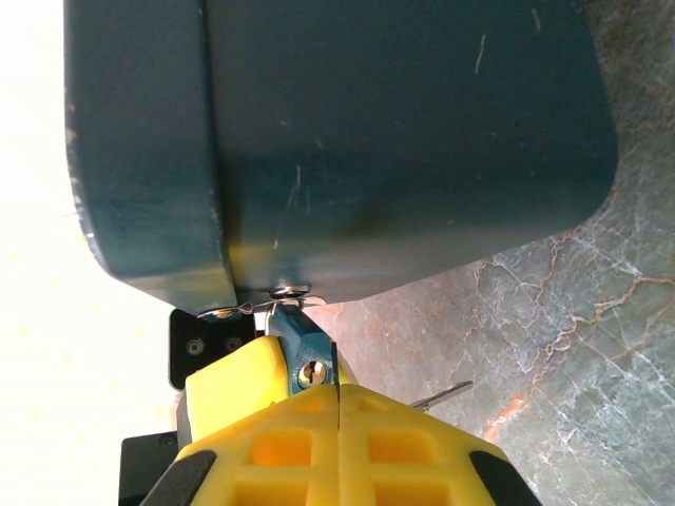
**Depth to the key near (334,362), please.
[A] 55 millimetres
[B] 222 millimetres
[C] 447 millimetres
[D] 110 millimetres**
[D]

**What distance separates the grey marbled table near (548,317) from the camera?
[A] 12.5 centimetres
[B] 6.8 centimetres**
[A]

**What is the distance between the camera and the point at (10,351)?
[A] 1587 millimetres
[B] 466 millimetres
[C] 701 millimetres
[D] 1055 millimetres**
[C]

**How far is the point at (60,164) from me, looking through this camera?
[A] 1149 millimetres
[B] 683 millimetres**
[B]

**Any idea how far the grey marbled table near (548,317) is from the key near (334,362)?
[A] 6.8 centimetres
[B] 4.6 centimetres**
[A]

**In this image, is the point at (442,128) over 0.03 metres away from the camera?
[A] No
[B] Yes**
[B]

